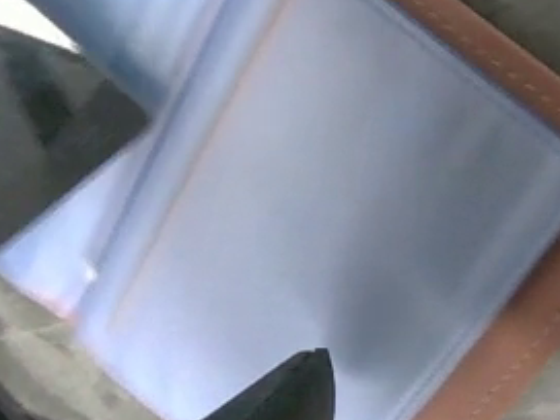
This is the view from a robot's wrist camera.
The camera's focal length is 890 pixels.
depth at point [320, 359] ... 14.6 centimeters
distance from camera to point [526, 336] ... 14.5 centimeters
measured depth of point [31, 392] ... 21.8 centimeters
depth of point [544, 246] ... 13.8 centimeters
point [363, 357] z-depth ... 16.0 centimeters
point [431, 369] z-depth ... 15.5 centimeters
